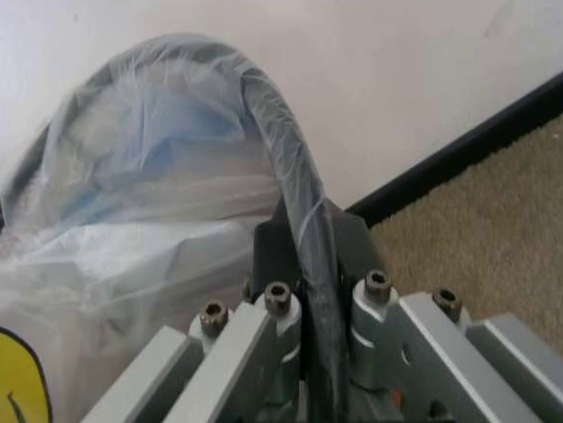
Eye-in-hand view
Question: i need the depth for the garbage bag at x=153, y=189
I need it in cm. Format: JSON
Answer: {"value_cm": 16.2}

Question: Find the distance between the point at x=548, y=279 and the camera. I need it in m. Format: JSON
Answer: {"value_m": 0.382}

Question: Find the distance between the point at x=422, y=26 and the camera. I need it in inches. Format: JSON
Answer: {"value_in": 14.7}

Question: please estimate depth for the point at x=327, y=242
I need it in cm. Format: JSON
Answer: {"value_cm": 9.9}

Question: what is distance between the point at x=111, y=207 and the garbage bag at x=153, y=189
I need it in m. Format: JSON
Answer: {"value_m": 0.025}

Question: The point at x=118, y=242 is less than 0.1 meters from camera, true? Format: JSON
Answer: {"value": false}

